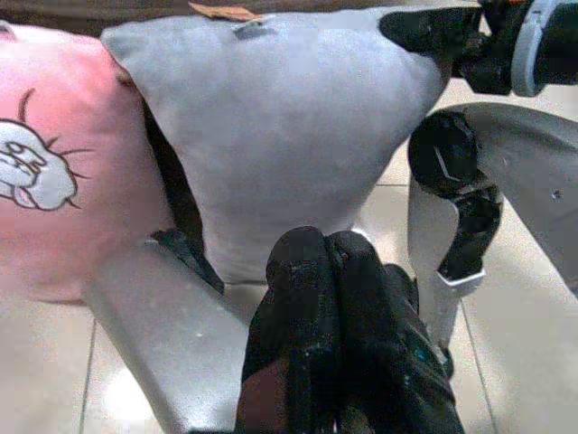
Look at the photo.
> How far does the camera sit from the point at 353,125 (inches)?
roughly 11.7 in
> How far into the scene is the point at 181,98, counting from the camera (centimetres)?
roughly 27.2 cm
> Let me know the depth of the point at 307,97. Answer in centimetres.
roughly 27.6 cm
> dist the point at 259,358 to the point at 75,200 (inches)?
roughly 12.0 in
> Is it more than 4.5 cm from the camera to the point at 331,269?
yes
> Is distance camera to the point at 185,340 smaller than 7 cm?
no
